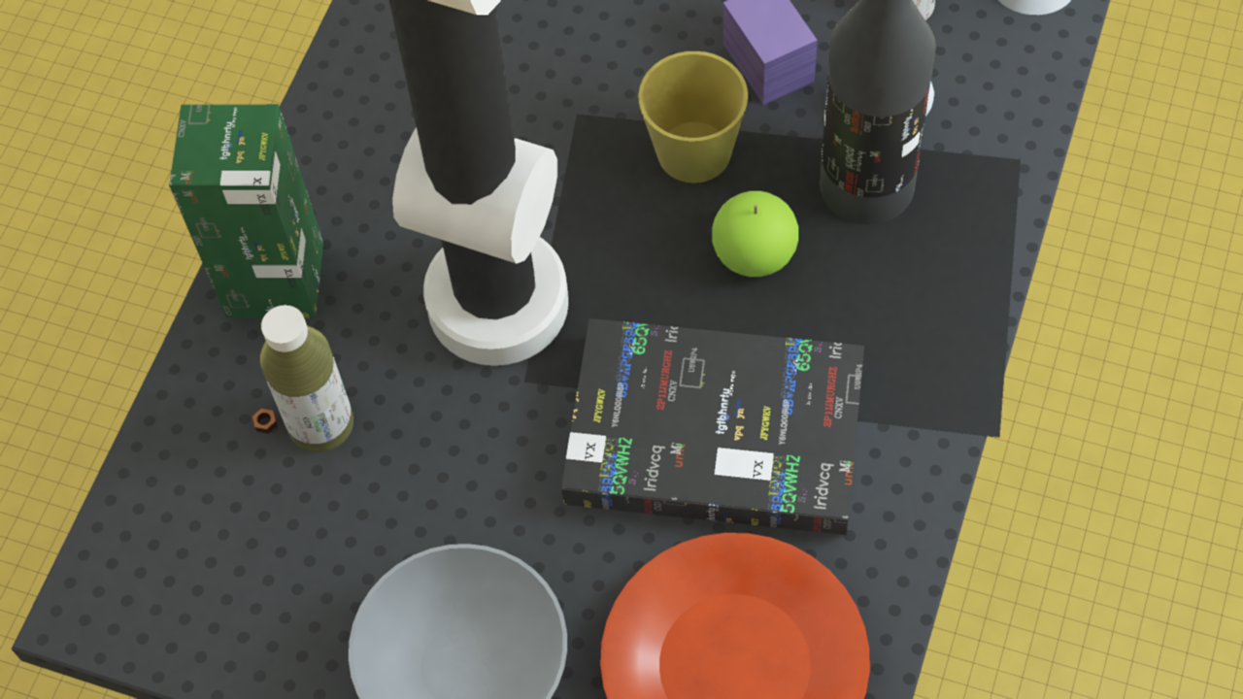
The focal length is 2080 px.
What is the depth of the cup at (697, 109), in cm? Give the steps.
Real size ≈ 10.1 cm
Opposite edges: (679, 54), (719, 174)
Apparent size = √((719 - 679)² + (174 - 54)²) = 126 px
Depth = focal length · real size / apparent size = 2080 · 10.1 / 126 = 166.7 cm
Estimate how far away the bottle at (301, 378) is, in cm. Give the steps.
Real size ≈ 5.0 cm
Opposite edges: (271, 390), (336, 366)
Apparent size = √((336 - 271)² + (390 - 366)²) = 69 px
Depth = focal length · real size / apparent size = 2080 · 5.0 / 69 = 150.7 cm
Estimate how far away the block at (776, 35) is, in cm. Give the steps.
Real size ≈ 6.8 cm
Opposite edges: (736, 63), (802, 19)
Apparent size = √((802 - 736)² + (63 - 19)²) = 79 px
Depth = focal length · real size / apparent size = 2080 · 6.8 / 79 = 179.0 cm
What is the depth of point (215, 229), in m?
1.521
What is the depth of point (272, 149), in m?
1.480
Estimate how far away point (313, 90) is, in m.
1.740
